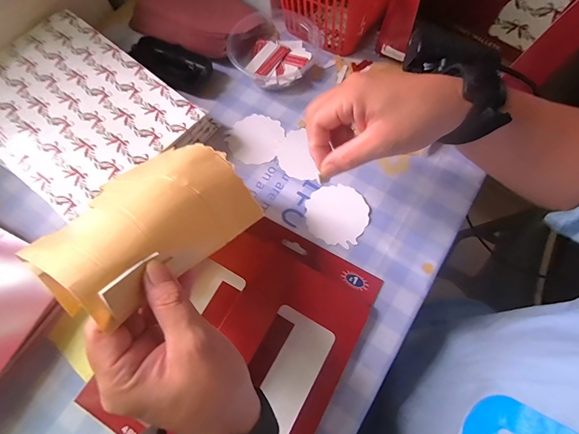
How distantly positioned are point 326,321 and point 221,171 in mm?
169

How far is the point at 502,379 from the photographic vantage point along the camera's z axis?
0.231 m

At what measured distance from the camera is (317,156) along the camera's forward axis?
0.266 meters

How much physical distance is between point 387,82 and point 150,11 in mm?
400

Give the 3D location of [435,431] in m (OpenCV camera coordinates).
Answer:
(0.118, 0.174, 0.255)

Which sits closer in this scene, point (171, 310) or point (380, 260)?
point (171, 310)

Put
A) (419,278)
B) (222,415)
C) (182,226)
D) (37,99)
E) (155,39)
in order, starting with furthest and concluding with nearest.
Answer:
1. (155,39)
2. (37,99)
3. (419,278)
4. (182,226)
5. (222,415)

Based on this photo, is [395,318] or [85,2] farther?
[85,2]

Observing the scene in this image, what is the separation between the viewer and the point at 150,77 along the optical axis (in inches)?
14.26

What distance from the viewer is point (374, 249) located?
335mm

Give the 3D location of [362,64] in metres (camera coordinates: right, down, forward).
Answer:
(0.099, -0.207, 0.421)

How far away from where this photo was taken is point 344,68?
1.375 ft

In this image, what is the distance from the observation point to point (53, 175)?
31.6 centimetres

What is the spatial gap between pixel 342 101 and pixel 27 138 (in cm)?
33.8

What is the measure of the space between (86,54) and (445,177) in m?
0.452

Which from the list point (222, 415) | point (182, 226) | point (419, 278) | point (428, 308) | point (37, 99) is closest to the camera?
point (222, 415)

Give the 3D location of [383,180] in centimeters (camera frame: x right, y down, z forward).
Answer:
(10.9, -4.3, 36.5)

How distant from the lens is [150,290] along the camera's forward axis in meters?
0.191

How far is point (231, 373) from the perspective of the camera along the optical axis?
0.188 meters

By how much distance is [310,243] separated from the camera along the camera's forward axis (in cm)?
34.0

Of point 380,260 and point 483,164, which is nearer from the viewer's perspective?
point 483,164

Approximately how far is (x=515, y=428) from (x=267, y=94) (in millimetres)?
406

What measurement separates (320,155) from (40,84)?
347 mm
